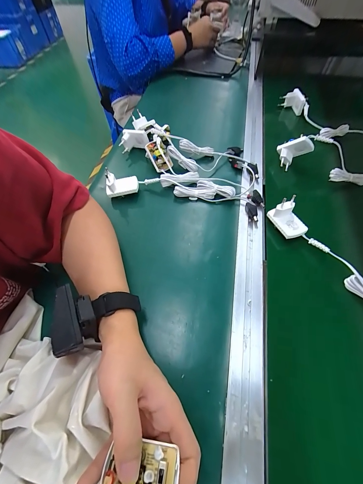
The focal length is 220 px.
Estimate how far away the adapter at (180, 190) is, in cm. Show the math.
Edges: (105, 177), (263, 203)
Real size ≈ 29.4 cm
Apparent size = √((263 − 105)² + (203 − 177)²) = 160 px
Distance = focal length × real size ÷ apparent size = 220 × 29.4 ÷ 160 = 40.4 cm
